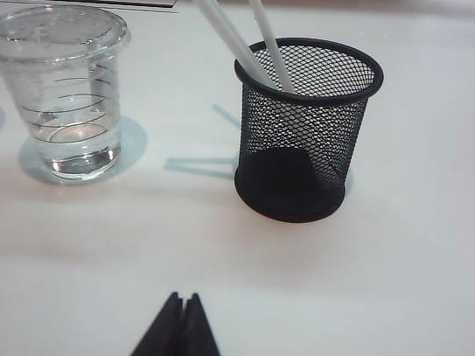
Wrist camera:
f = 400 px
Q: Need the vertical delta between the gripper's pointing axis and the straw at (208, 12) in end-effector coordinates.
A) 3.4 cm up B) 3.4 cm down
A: A
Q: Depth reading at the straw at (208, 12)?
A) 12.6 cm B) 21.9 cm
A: B
